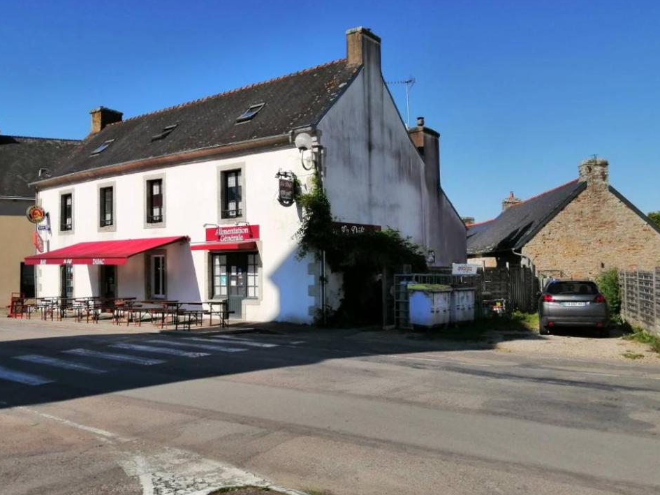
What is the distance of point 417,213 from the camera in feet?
73.3

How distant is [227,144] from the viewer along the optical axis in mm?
18734

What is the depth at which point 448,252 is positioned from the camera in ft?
80.7

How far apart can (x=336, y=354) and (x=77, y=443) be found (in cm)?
642

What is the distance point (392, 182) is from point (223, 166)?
600 centimetres

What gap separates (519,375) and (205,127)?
625 inches

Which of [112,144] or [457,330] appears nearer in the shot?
[457,330]

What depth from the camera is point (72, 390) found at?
313 inches

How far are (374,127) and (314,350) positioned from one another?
10.3 meters

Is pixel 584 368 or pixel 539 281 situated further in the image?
pixel 539 281

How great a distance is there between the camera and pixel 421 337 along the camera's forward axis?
14.4m

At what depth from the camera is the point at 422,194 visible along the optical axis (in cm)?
2276

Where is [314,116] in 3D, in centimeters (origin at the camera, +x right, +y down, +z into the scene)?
(-46, -397, 1776)

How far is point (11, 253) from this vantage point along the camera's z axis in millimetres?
30670

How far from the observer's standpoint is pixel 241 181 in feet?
61.6

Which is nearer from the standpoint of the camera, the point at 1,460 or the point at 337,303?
the point at 1,460

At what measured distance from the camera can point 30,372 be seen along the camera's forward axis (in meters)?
9.29

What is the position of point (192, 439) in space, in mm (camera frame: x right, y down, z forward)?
(-1299, 1812, 5596)

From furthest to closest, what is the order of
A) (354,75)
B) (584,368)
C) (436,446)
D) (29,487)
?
(354,75)
(584,368)
(436,446)
(29,487)

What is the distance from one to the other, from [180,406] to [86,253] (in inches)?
630

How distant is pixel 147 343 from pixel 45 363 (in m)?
2.87

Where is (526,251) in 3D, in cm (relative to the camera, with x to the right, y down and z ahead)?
(827, 17, 2487)

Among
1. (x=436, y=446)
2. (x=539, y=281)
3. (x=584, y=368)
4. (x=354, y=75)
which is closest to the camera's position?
(x=436, y=446)
